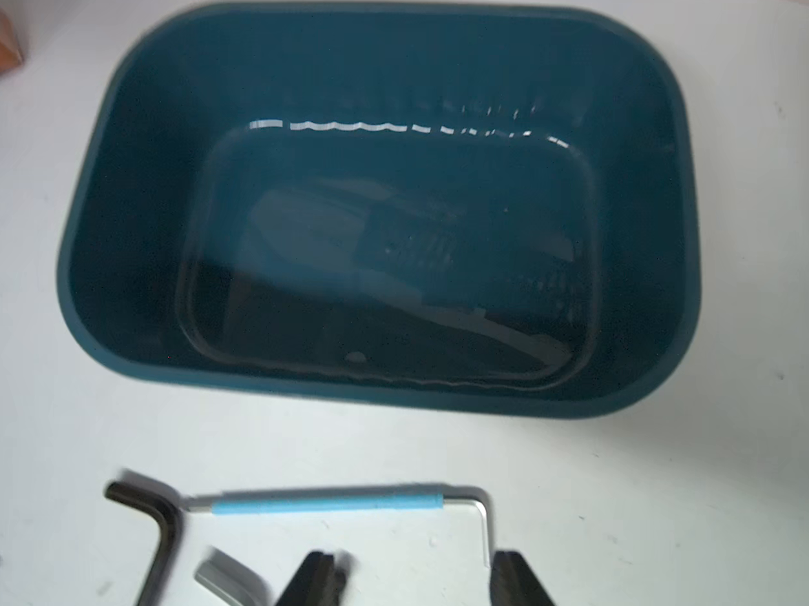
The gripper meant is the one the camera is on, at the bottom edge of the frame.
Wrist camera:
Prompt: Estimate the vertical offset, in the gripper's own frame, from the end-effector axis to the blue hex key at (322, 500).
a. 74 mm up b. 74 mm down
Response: b

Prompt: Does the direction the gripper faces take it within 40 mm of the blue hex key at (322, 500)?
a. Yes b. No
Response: b

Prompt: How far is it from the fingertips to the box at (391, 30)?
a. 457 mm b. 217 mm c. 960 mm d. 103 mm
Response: b

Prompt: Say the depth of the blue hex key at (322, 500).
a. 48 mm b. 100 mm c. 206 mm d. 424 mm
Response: c

